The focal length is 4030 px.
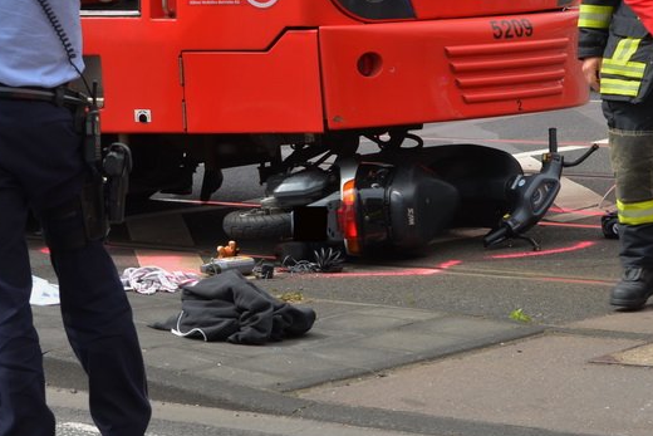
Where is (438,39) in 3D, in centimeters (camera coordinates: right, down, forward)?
(51, -81, 1833)

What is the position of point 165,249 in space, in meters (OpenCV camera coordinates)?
(-0.78, 0.15, 19.49)

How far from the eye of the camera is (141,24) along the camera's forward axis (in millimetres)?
18577

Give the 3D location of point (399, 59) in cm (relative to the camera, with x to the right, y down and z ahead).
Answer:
(33, -71, 1810)

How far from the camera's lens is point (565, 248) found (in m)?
18.9

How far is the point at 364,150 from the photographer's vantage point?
1038 inches

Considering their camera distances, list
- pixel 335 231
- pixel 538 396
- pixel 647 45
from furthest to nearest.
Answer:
pixel 335 231 → pixel 647 45 → pixel 538 396

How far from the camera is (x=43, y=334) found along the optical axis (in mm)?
14755

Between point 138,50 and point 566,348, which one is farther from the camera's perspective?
point 138,50

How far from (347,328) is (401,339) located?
502 mm

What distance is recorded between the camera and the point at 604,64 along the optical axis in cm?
1566

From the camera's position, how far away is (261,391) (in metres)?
13.0

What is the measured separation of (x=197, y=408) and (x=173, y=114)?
5.51 m

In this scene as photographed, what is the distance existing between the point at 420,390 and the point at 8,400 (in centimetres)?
272

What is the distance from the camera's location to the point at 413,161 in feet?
60.7

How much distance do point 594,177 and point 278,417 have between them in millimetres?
10999

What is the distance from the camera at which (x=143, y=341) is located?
1443 cm

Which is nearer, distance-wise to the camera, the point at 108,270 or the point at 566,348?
the point at 108,270

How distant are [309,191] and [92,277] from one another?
7.51 meters

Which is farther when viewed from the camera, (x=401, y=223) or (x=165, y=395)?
(x=401, y=223)

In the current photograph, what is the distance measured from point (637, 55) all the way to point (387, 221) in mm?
2764

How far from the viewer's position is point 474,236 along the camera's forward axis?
775 inches

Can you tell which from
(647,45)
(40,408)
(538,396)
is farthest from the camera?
(647,45)
